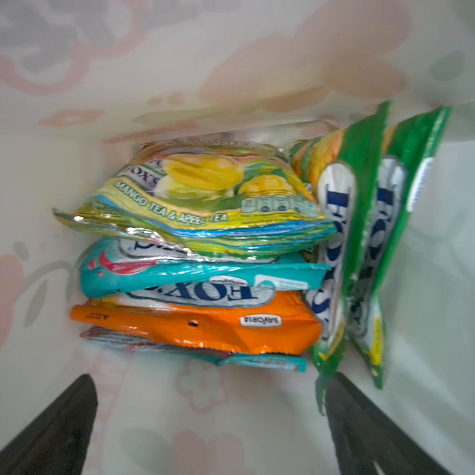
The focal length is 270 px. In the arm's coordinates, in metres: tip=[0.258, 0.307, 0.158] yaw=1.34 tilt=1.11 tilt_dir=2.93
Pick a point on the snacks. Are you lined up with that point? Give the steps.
Snacks: pixel (198, 254)
Where the gripper would land if lowered straight down: (213, 410)
Offset right in the image ≈ -0.006 m
Offset up in the image ≈ 0.064 m
Image right, in the arm's axes = (cos(yaw), sin(yaw)) = (cos(1.34), sin(1.34)) = (0.229, 0.973)
Image up, in the arm's axes = (-sin(yaw), cos(yaw)) = (-0.973, 0.229)
Move = offset right * image right + offset up * image up = -0.006 * (0.229, 0.973) + 0.064 * (-0.973, 0.229) = (-0.064, 0.009) m
Target = tip + move = (0.258, 0.307) + (-0.064, 0.009) = (0.194, 0.316) m
Distance to move = sqrt((-0.064)^2 + 0.009^2) = 0.065 m
Lined up (within 0.02 m)? 0.065 >= 0.02, so no
